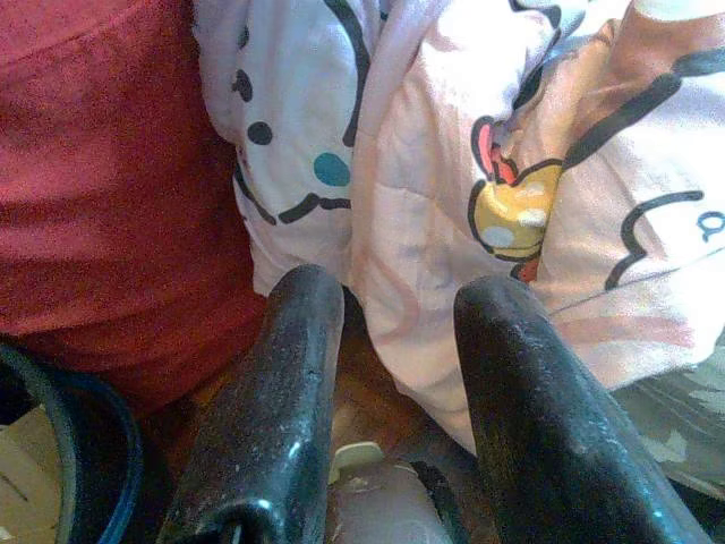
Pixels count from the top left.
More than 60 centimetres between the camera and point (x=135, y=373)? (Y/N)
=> N.
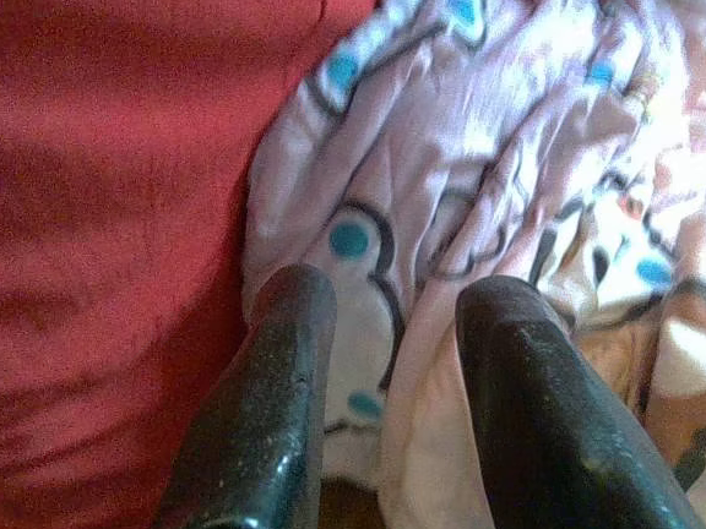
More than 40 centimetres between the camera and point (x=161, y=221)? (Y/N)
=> N.
